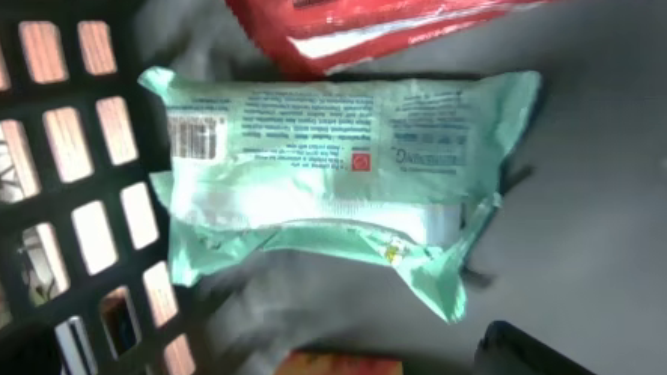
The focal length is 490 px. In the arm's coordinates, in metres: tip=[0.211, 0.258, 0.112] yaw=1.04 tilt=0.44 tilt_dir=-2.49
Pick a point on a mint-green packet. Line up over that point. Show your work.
Mint-green packet: pixel (335, 169)
Spot straight below the gripper: (348, 227)
Offset right in the picture ≈ -0.006 m
Offset up in the picture ≈ 0.018 m
Picture right, in the arm's axes = (cos(yaw), sin(yaw)) = (cos(1.04), sin(1.04)) = (0.506, 0.862)
Picture up, in the arm's axes = (-sin(yaw), cos(yaw)) = (-0.862, 0.506)
Move = offset right × picture right + offset up × picture up = -0.006 × (0.506, 0.862) + 0.018 × (-0.862, 0.506) = (-0.019, 0.004) m
New position = tip + move = (0.211, 0.258) + (-0.019, 0.004) = (0.192, 0.262) m
Length of the move = √((-0.019)² + 0.004²) = 0.019 m
Already lined up (within 0.02 m)? 0.019 < 0.02, so yes
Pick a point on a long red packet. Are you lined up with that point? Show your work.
Long red packet: pixel (335, 6)
Spot straight below the gripper: (348, 227)
Offset right in the picture ≈ -0.013 m
Offset up in the picture ≈ 0.066 m
Picture right, in the arm's axes = (cos(yaw), sin(yaw)) = (cos(1.04), sin(1.04)) = (0.506, 0.862)
Picture up, in the arm's axes = (-sin(yaw), cos(yaw)) = (-0.862, 0.506)
Move = offset right × picture right + offset up × picture up = -0.013 × (0.506, 0.862) + 0.066 × (-0.862, 0.506) = (-0.063, 0.022) m
New position = tip + move = (0.211, 0.258) + (-0.063, 0.022) = (0.148, 0.280) m
Length of the move = √((-0.063)² + 0.022²) = 0.067 m
Lined up (within 0.02 m)? 0.067 ≥ 0.02, so no
